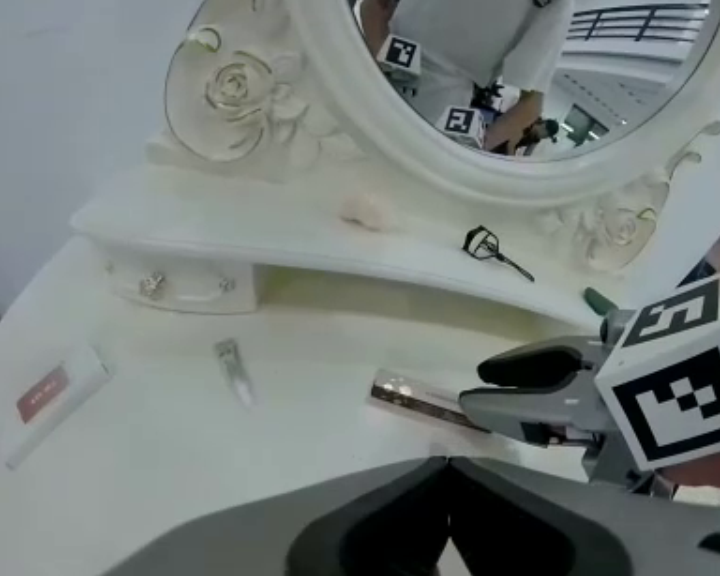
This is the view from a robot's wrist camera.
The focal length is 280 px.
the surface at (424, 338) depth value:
318 millimetres.
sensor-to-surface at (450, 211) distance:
323 millimetres.
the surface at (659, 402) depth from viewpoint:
71 millimetres.
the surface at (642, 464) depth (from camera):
77 millimetres.
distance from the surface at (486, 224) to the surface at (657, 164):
260 millimetres.
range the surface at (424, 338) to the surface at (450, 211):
156 millimetres.
